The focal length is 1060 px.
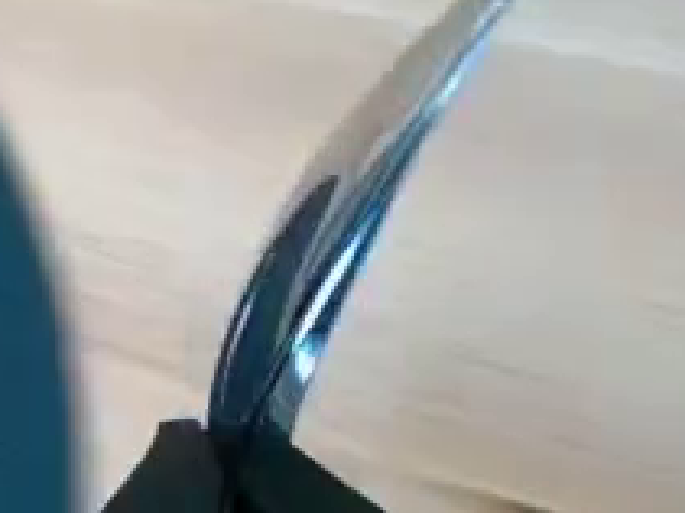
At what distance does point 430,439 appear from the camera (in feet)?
0.739

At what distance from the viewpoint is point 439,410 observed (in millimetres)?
226

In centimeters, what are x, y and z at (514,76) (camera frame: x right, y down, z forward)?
(3.4, -3.7, 23.1)

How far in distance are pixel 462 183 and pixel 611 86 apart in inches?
1.36

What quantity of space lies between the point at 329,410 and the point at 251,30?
0.087 m

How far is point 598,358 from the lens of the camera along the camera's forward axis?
0.222 metres

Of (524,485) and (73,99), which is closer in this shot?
(524,485)

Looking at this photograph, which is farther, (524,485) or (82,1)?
(82,1)

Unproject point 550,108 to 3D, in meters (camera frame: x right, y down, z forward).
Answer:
(0.041, -0.030, 0.229)

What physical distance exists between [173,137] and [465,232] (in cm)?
6.8

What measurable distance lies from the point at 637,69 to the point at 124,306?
0.118 m

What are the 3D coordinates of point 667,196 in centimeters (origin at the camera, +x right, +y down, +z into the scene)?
(6.2, -1.1, 22.4)

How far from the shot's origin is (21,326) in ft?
0.792

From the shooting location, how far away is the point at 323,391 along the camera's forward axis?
0.230 metres

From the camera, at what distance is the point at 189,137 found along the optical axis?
0.241 m

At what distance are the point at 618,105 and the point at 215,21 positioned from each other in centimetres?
8.8

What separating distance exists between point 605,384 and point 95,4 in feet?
0.464

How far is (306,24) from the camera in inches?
9.43

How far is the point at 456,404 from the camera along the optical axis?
0.225m

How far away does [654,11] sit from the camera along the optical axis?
228mm
